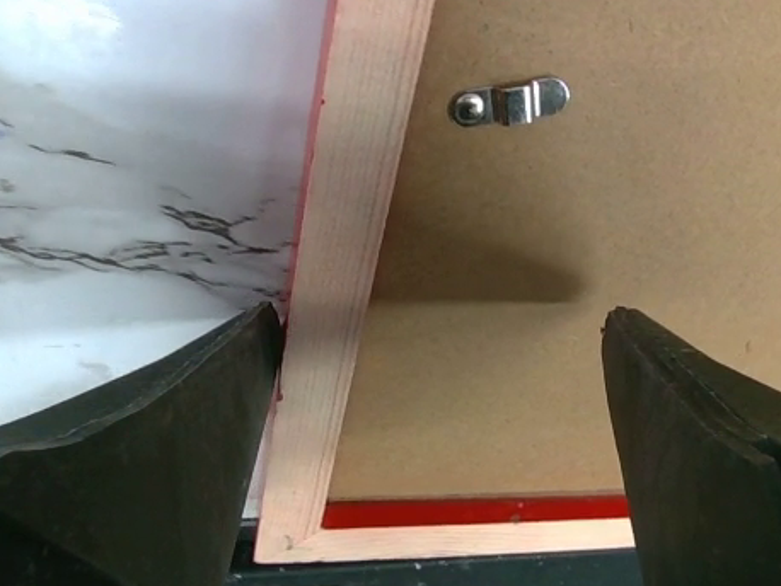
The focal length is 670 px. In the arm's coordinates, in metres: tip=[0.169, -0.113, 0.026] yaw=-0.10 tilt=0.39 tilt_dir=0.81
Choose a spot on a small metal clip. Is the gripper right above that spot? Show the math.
Small metal clip: pixel (514, 104)
Spot straight below the gripper: (437, 298)
Error right in the picture ≈ 0.017 m
Error up in the picture ≈ 0.048 m
Picture right, in the arm's axes = (cos(yaw), sin(yaw)) = (cos(-0.10), sin(-0.10)) = (0.995, -0.100)
Picture up, in the arm's axes = (-sin(yaw), cos(yaw)) = (0.100, 0.995)
Move = error right · picture right + error up · picture up = 0.017 · (0.995, -0.100) + 0.048 · (0.100, 0.995) = (0.022, 0.046) m
New position = tip + move = (0.169, -0.113) + (0.022, 0.046) = (0.191, -0.067) m
Distance to move = √(0.022² + 0.046²) = 0.051 m
Lined up (within 0.02 m)? 0.051 ≥ 0.02, so no
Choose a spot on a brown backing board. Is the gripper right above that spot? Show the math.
Brown backing board: pixel (771, 7)
Spot straight below the gripper: (437, 298)
Error right in the picture ≈ 0.071 m
Error up in the picture ≈ 0.063 m
Picture right, in the arm's axes = (cos(yaw), sin(yaw)) = (cos(-0.10), sin(-0.10)) = (0.995, -0.100)
Picture up, in the arm's axes = (-sin(yaw), cos(yaw)) = (0.100, 0.995)
Move = error right · picture right + error up · picture up = 0.071 · (0.995, -0.100) + 0.063 · (0.100, 0.995) = (0.077, 0.056) m
New position = tip + move = (0.169, -0.113) + (0.077, 0.056) = (0.246, -0.057) m
Distance to move = √(0.077² + 0.056²) = 0.095 m
Lined up (within 0.02 m)? 0.095 ≥ 0.02, so no
